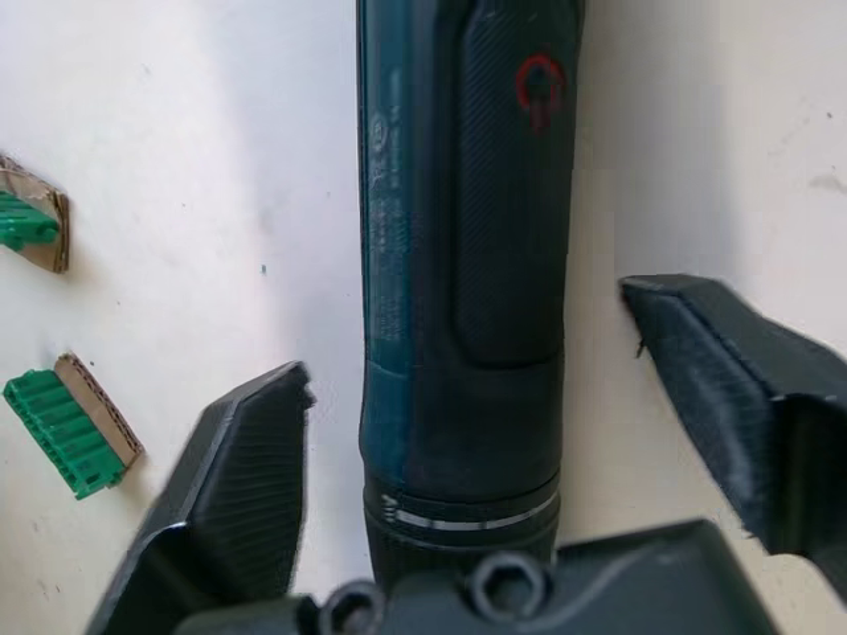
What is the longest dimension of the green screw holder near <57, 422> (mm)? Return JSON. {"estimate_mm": 50}
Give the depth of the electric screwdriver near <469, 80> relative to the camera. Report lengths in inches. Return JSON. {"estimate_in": 3}
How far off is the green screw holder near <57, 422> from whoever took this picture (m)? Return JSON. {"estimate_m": 0.18}
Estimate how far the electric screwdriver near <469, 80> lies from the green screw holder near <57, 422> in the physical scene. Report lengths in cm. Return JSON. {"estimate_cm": 19}
